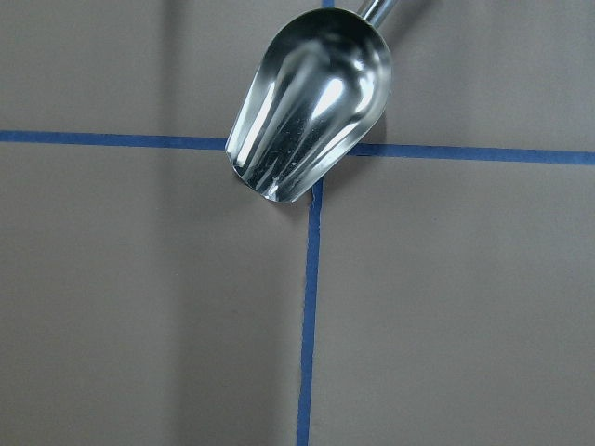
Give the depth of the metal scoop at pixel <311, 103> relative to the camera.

roughly 33cm

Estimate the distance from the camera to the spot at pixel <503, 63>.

roughly 33cm

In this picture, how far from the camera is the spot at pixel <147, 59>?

roughly 36cm

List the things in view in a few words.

Metal scoop, grey surface, blue lines

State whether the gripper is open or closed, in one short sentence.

The gripper isn't visible, so I can't tell whether it is open or closed.

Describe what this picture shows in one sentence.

A shiny metal scoop lies on a plain grey surface marked with crossing blue lines, with its handle running off the top edge of the picture.

